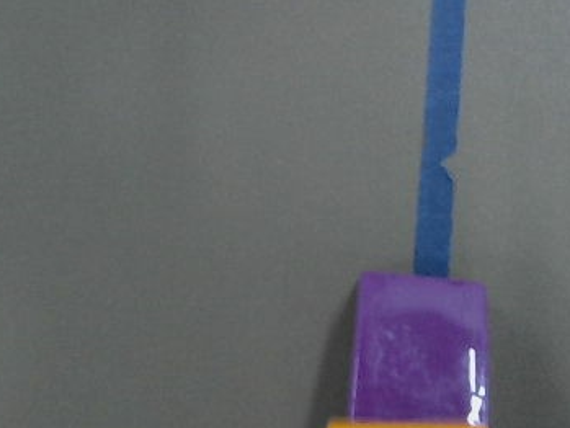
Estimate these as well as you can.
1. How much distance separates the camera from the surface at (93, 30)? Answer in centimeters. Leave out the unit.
22.1
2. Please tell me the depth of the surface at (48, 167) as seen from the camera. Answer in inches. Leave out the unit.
8.5
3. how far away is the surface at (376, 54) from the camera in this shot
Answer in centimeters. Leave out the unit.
21.3
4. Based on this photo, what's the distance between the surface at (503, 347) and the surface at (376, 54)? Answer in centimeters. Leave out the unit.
8.8
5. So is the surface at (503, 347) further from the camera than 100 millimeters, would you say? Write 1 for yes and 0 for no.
1
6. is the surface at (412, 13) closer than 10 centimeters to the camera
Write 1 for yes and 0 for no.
0
